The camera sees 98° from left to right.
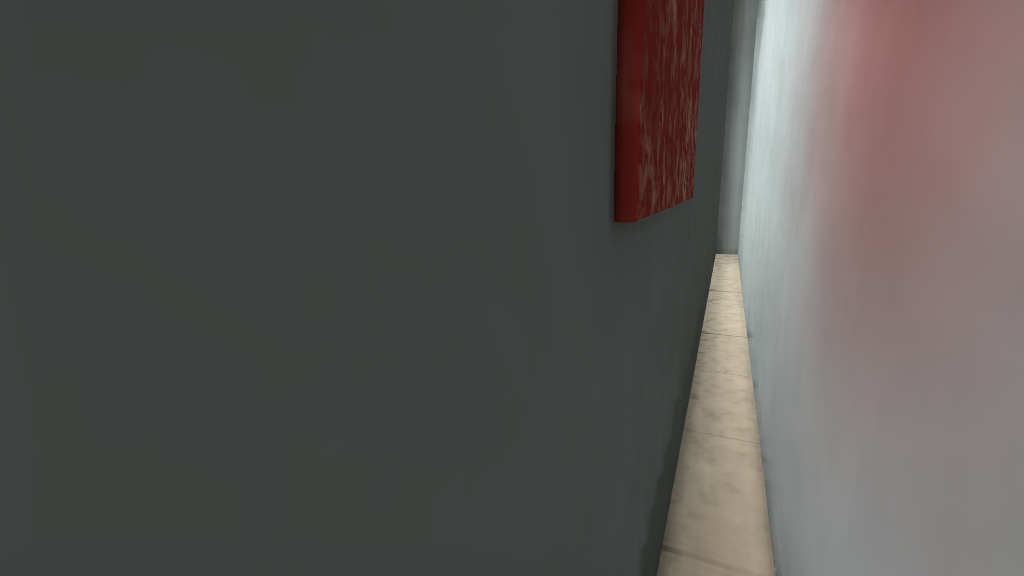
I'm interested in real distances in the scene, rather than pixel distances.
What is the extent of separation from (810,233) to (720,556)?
2.578 feet

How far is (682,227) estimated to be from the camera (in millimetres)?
1037

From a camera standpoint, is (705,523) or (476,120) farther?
(705,523)

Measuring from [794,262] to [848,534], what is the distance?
72.6 centimetres

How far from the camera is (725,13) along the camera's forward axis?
2.760 meters

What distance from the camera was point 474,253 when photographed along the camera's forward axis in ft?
0.589

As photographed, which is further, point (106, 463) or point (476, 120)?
point (476, 120)

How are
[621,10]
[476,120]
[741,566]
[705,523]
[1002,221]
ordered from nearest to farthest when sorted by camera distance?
[476,120] → [1002,221] → [621,10] → [741,566] → [705,523]

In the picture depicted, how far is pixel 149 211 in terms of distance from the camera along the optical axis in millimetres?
78

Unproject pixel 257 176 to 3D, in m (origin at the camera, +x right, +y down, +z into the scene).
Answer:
(-0.054, -0.024, 0.095)

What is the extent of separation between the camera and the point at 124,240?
7.5 cm

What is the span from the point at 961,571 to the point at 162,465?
1.493 ft

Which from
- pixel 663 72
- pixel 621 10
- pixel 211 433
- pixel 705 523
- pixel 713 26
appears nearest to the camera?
pixel 211 433

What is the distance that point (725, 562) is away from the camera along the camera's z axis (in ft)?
3.469

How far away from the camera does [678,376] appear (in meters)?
1.245

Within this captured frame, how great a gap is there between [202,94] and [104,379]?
0.053m

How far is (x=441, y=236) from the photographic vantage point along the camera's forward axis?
0.158 metres

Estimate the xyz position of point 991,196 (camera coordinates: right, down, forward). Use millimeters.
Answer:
(321, -61, 297)

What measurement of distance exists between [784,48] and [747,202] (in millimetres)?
2428

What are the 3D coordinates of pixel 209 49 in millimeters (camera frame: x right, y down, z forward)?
(-58, -45, 85)

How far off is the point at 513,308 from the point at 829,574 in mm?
691

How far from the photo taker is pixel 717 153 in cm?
326.6
